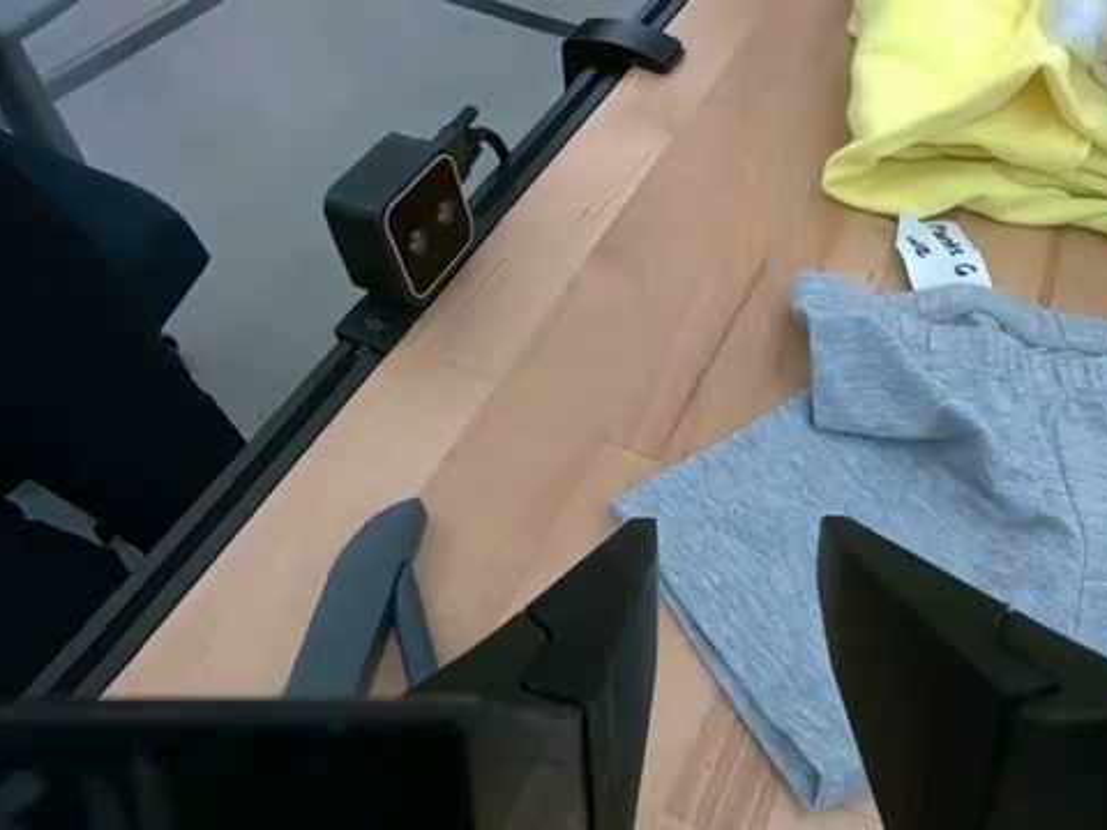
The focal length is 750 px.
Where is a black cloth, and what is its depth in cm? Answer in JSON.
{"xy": [68, 404], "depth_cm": 54.5}
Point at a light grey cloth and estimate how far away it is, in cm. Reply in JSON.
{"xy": [1082, 453], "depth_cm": 27.5}
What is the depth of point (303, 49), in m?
1.81
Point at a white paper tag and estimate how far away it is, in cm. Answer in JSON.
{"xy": [939, 254], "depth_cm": 32.6}
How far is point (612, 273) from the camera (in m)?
0.32
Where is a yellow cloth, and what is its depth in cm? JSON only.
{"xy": [995, 134], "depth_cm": 32.2}
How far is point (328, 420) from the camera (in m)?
0.27
